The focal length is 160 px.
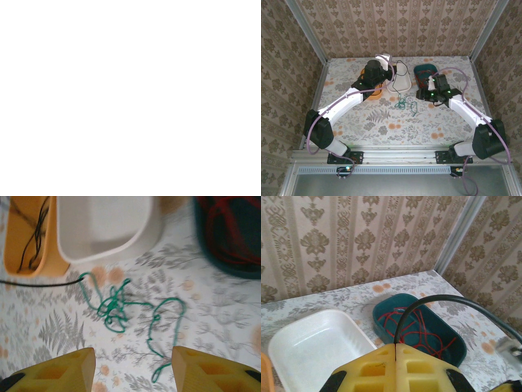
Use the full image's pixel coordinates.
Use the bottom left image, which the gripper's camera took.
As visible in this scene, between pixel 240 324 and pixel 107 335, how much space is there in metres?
0.192

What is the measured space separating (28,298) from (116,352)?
299 mm

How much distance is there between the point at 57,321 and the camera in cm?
34.2

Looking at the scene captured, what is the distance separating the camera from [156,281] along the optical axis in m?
0.232

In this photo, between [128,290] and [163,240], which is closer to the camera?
[163,240]

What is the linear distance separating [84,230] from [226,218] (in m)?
0.227

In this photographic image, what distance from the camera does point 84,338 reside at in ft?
0.981

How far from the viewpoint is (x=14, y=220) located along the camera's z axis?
355 mm

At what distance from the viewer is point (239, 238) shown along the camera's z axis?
7.03 inches

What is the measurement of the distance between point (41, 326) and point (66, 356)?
0.348 m

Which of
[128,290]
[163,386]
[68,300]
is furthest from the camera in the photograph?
[68,300]

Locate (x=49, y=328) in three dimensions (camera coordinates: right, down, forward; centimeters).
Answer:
(-18.4, 7.7, 35.5)

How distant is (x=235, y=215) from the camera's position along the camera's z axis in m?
0.182

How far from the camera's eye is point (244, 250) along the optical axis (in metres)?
0.175

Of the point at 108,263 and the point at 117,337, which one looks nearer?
the point at 117,337

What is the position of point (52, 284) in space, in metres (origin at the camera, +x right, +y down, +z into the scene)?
(-0.179, -0.021, 0.359)

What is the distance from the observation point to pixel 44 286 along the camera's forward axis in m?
0.374
